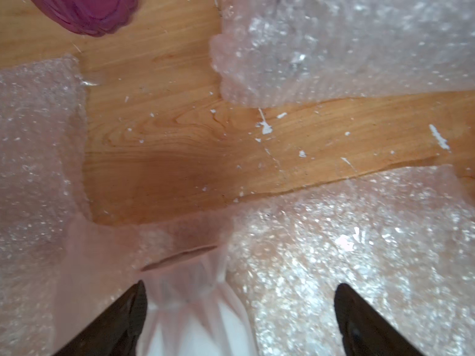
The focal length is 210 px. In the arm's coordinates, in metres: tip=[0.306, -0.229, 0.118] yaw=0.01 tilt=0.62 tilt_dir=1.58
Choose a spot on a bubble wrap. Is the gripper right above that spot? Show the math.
Bubble wrap: pixel (15, 125)
Going straight down, the gripper lands at: (241, 252)
Error right in the picture ≈ -0.232 m
Error up in the picture ≈ 0.118 m
Picture right, in the arm's axes = (cos(yaw), sin(yaw)) = (cos(0.01), sin(0.01)) = (1.000, 0.010)
Picture up, in the arm's axes = (-sin(yaw), cos(yaw)) = (-0.010, 1.000)
Move = error right × picture right + error up × picture up = -0.232 × (1.000, 0.010) + 0.118 × (-0.010, 1.000) = (-0.233, 0.116) m
New position = tip + move = (0.306, -0.229) + (-0.233, 0.116) = (0.073, -0.113) m
Length of the move = √((-0.233)² + 0.116²) = 0.260 m
Lined up (within 0.02 m)? 0.260 ≥ 0.02, so no
